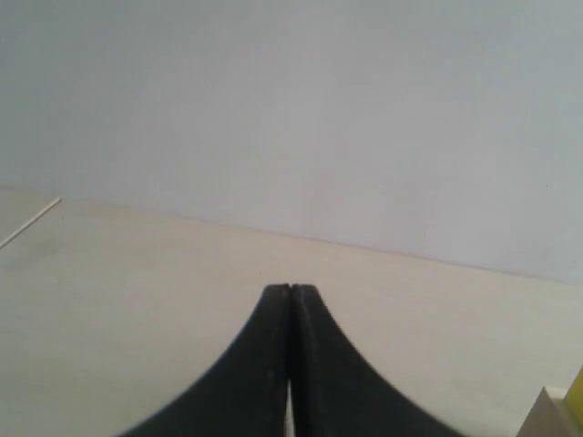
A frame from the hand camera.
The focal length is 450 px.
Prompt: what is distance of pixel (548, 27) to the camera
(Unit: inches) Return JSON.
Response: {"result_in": 22.7}

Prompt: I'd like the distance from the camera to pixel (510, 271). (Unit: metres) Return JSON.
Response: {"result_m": 0.750}

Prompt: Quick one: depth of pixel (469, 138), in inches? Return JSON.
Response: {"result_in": 25.7}

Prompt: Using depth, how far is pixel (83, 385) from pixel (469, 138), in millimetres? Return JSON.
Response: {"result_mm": 573}

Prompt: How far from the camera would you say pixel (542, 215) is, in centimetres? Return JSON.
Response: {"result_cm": 70.2}

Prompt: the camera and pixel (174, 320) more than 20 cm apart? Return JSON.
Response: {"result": true}

